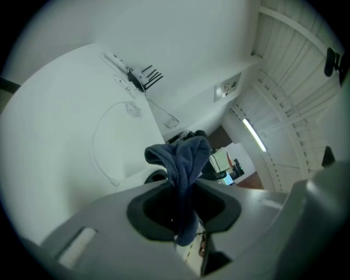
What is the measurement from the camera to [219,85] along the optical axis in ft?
3.46

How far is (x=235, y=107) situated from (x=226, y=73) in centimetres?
237.0

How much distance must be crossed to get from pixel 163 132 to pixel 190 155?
59.81 inches

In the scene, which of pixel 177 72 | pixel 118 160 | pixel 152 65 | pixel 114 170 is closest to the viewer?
pixel 114 170

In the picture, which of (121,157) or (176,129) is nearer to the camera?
(121,157)

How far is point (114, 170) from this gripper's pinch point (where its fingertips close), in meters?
0.16

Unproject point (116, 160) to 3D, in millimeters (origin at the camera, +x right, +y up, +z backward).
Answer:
(-151, -53, -171)

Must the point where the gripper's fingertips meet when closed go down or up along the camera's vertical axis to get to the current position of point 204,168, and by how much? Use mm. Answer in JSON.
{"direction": "down", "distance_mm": 470}

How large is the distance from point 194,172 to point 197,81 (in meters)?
1.30

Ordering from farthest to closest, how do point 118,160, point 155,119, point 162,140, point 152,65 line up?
point 155,119
point 152,65
point 162,140
point 118,160

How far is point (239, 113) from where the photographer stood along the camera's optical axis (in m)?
2.67

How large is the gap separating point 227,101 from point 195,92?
1.09 metres

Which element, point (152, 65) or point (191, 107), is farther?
point (191, 107)

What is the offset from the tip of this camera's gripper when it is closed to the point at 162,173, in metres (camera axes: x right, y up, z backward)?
(-0.036, -0.007, -0.026)

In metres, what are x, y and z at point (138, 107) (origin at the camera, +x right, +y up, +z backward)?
(-0.229, 0.181, -0.428)

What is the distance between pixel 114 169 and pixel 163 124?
4.007 feet

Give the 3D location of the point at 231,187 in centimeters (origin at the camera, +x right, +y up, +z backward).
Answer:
(5.4, -4.9, -6.8)

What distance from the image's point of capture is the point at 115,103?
0.26 m

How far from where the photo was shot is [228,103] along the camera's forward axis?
7.695ft

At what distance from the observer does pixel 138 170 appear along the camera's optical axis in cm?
21.9

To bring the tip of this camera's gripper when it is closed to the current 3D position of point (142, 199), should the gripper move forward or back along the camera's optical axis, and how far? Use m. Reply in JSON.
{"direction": "back", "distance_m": 0.054}

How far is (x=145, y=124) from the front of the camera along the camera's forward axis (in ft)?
1.33

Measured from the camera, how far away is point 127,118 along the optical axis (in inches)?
11.47

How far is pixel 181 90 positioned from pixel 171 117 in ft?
1.44

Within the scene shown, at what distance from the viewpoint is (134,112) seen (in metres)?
0.37

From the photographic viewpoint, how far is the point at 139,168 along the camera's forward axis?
0.737 feet

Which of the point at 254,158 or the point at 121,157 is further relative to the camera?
the point at 254,158
